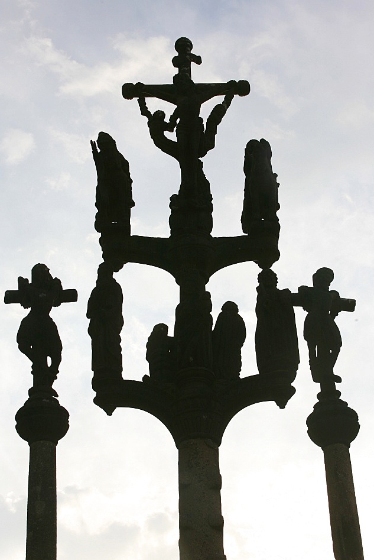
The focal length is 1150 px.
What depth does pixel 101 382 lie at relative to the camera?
1573 cm

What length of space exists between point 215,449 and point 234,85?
6090 millimetres

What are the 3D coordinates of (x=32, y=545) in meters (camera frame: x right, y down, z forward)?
(-2.15, 3.69, 15.97)

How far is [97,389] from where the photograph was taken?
15773 millimetres

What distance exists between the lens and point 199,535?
1471cm

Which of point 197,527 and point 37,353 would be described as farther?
point 37,353

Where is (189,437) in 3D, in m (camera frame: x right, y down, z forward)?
(0.04, 2.12, 15.49)

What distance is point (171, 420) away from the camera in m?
15.7

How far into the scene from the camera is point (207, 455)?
15.4 m

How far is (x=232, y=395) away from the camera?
1579cm

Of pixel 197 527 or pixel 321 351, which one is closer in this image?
pixel 197 527

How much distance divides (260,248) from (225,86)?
2.90 metres

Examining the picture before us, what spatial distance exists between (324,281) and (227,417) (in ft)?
13.0

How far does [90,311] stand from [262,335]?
245cm

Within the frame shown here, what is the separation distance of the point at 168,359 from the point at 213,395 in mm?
946

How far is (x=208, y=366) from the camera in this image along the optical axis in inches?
620

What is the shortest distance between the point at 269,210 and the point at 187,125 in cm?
189

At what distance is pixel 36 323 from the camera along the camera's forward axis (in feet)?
57.8

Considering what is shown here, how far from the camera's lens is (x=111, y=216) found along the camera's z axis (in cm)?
1725

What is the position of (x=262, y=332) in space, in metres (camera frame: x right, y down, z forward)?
(1.07, 0.73, 16.20)
